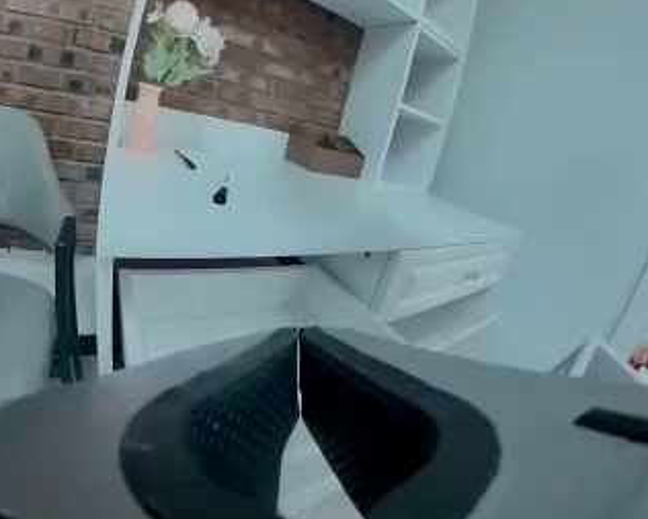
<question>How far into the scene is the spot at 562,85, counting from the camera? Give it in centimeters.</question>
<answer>84.7 cm</answer>
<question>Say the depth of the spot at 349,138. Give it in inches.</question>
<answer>38.1 in</answer>
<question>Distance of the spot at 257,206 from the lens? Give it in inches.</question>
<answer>16.9 in</answer>
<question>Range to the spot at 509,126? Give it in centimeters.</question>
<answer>97.2 cm</answer>
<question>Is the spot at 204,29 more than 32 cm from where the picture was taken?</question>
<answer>yes</answer>
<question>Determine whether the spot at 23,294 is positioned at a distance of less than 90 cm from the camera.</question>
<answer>yes</answer>
